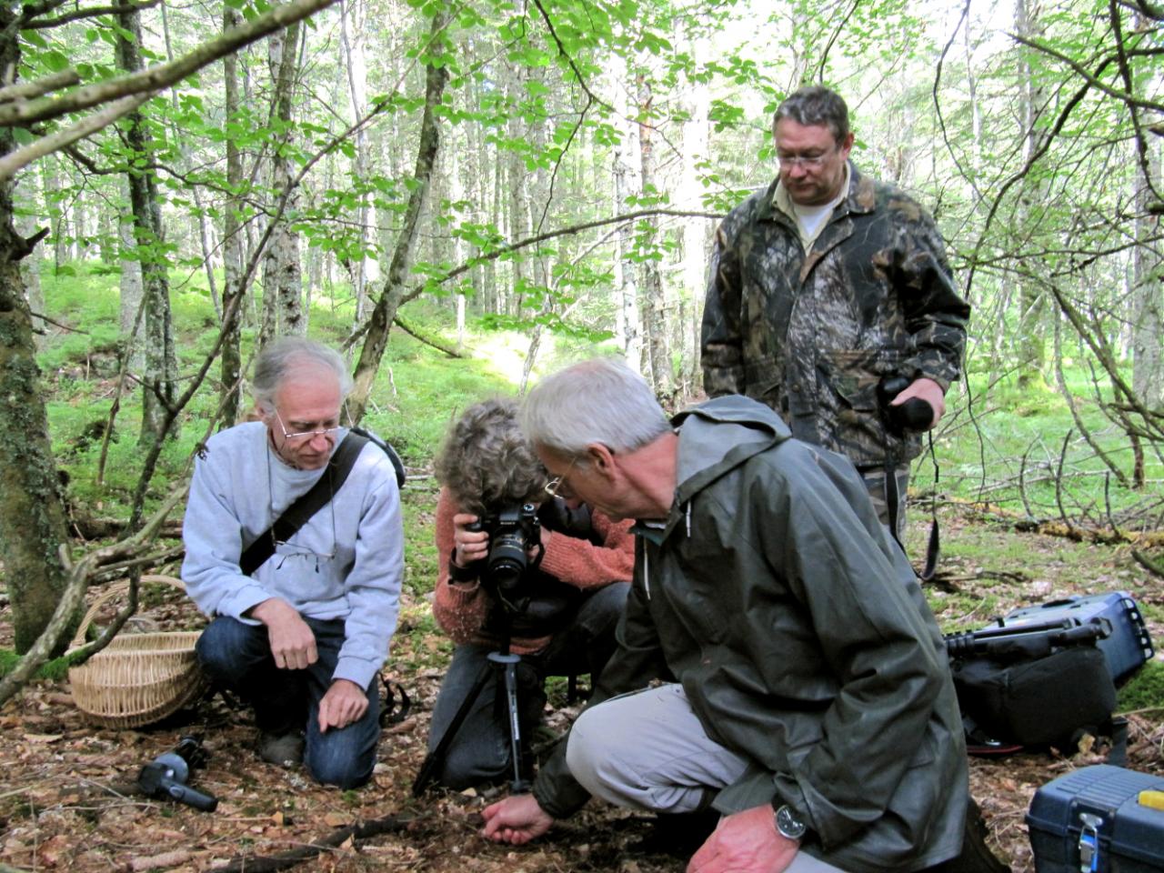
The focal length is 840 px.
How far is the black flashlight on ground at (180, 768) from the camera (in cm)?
251.6
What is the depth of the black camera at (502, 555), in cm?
262.9
